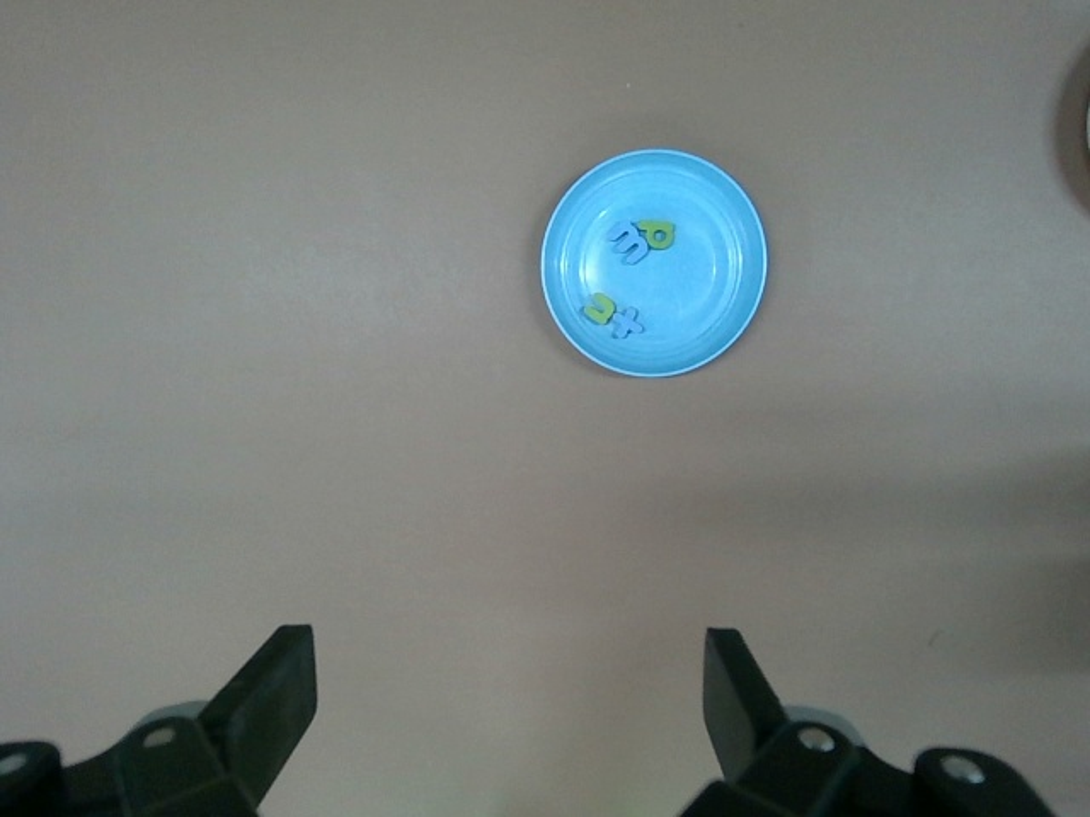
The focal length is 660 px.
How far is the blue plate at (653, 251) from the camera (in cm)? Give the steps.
Actual span ≈ 19.8 cm
Edge pixels: (654, 150), (654, 375)
Span in pixels = 375 − 150 = 225 px
Depth = focal length × actual span / span in pixels = 660 × 19.8 / 225 = 58.1 cm
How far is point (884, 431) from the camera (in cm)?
61.8
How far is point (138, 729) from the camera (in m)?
0.11
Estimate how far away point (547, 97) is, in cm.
59.5
